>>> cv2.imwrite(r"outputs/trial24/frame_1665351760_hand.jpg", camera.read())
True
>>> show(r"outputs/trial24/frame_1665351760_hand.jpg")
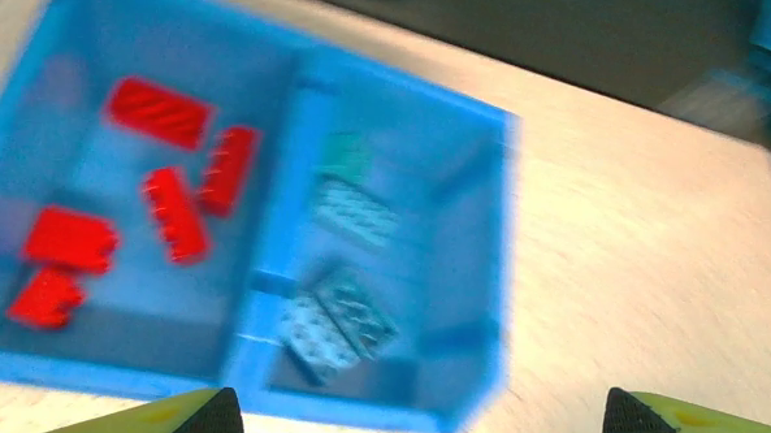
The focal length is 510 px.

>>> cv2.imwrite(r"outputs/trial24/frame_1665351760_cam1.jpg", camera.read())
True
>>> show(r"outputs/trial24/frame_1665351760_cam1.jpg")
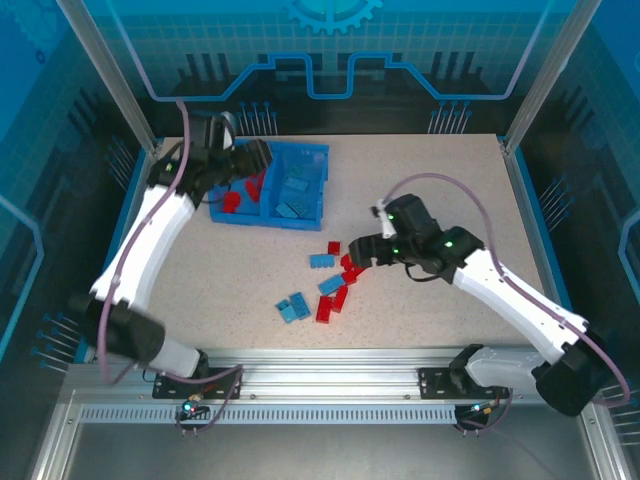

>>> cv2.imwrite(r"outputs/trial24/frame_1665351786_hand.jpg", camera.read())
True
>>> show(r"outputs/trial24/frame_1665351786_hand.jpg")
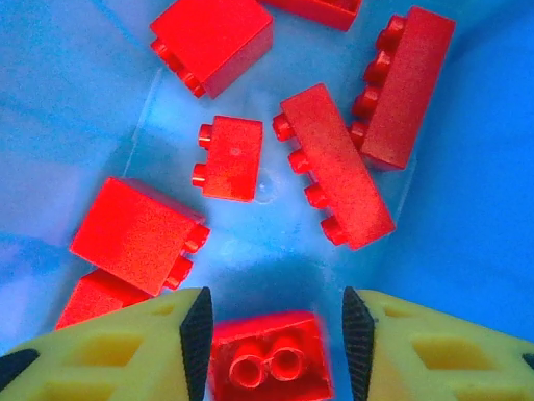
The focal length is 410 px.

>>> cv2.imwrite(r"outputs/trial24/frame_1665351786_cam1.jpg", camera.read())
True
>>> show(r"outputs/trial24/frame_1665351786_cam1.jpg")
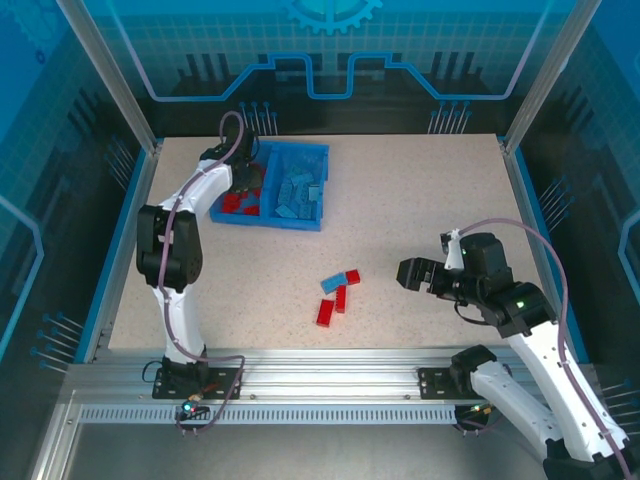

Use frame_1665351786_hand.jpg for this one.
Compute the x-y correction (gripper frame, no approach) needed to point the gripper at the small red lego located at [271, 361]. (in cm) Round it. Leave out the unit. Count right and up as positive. 0, -6
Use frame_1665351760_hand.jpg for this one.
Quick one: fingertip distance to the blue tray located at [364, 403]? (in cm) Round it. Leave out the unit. 26
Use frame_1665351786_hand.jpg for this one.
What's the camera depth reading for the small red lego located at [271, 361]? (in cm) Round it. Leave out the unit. 15
